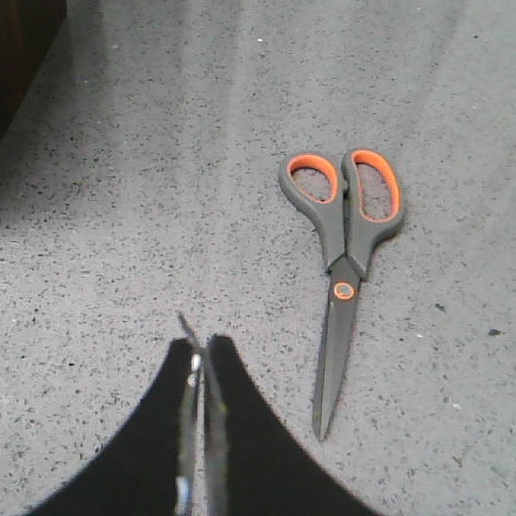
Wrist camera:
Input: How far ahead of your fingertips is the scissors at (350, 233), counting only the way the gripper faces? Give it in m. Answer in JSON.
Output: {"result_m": 0.212}
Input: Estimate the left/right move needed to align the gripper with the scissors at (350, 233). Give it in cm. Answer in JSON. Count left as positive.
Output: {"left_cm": -8.7}
